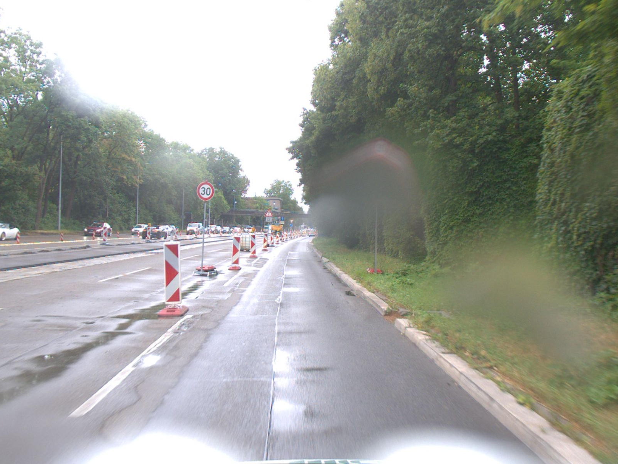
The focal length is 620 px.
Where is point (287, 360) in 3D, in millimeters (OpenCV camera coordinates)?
(-252, 1444, 7380)

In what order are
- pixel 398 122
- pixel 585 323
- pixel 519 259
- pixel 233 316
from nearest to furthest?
1. pixel 585 323
2. pixel 233 316
3. pixel 519 259
4. pixel 398 122

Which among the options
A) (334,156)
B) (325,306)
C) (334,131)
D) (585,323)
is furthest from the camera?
(334,156)

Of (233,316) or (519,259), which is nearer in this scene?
(233,316)

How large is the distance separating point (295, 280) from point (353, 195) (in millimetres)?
20156

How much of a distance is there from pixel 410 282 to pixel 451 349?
8.75 m

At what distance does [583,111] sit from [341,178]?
27619mm

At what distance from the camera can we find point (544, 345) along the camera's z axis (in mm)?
7263

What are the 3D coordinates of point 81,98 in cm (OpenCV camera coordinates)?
(-2041, -1144, 5574)

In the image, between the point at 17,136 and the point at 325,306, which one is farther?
the point at 17,136

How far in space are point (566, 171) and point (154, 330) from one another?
8180 mm

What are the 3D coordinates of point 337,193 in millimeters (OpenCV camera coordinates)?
(1929, -2506, 43076)

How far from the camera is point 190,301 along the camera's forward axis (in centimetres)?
1154

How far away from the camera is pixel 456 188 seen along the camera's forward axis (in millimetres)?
20297

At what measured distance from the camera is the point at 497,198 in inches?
765

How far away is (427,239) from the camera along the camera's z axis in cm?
2257

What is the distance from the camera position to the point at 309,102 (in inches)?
1608

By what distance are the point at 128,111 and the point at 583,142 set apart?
6658 cm

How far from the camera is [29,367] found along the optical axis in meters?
6.89

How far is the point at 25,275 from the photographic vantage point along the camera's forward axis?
18.9 m

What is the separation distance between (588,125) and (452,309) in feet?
13.4

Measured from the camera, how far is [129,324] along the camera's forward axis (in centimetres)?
1020

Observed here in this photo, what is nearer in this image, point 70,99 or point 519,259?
point 519,259
